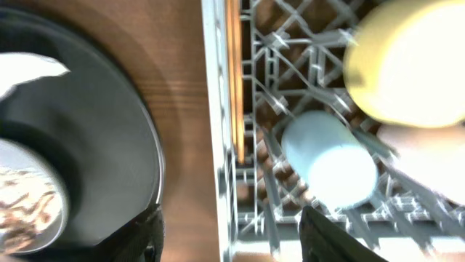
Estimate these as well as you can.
What's the left/right, up/down, in/out move that gets the jaws onto the white napkin at <25, 66>?
[A] left by 241 millimetres; up by 26 millimetres; forward by 205 millimetres
[B] right by 241 millimetres; down by 26 millimetres; forward by 205 millimetres
[C] left by 241 millimetres; down by 26 millimetres; forward by 205 millimetres
[D] right by 241 millimetres; up by 26 millimetres; forward by 205 millimetres
A
Along the gripper's forward direction, how far do the fingertips have left to the grey plate at <76, 116>?
[A] 329 millimetres
[B] 212 millimetres
[C] 511 millimetres
B
lateral delta fingertips to the grey plate at <76, 116>
[A] right by 202 millimetres
[B] left by 202 millimetres
B
